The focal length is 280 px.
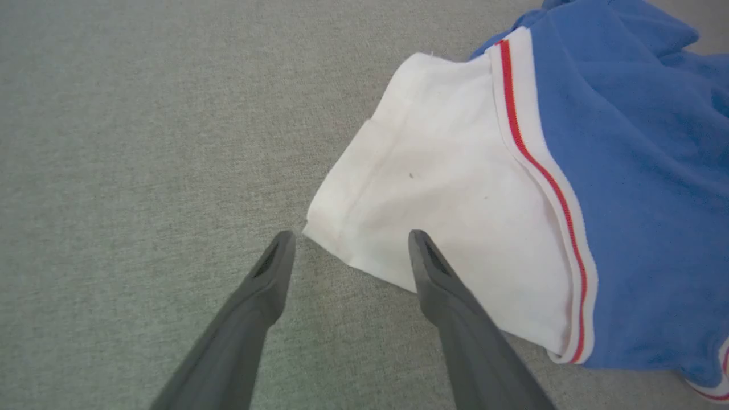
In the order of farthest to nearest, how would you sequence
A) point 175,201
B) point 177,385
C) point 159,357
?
point 175,201 → point 159,357 → point 177,385

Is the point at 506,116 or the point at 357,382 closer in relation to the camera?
the point at 357,382

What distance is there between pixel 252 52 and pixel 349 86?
7.1 cm

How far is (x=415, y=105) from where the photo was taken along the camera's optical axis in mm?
154

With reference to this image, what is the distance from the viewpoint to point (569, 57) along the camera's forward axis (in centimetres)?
14.9

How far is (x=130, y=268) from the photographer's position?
0.123 meters

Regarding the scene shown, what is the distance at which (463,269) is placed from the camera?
13.0cm

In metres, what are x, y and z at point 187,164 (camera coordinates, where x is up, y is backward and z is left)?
(0.017, -0.144, 0.090)

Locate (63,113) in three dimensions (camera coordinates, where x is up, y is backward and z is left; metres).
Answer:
(0.050, -0.156, 0.174)

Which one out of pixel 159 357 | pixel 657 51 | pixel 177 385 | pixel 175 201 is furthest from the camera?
pixel 657 51

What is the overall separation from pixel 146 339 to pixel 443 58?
22.8 cm

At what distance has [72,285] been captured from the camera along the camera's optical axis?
4.67 inches

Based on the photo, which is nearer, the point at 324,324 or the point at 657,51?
the point at 324,324

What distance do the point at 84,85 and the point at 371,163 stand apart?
0.186m

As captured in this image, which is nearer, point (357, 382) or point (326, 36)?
point (357, 382)

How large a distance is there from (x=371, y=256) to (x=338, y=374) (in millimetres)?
50

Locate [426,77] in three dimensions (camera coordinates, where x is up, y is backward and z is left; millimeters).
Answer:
(68, -157, -36)

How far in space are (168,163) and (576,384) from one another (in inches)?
8.98

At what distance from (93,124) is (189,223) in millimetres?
90

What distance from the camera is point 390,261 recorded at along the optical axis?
130 mm

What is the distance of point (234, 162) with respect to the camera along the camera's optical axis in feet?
0.479

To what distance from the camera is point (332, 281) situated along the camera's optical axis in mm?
128

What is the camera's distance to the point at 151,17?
20.2cm
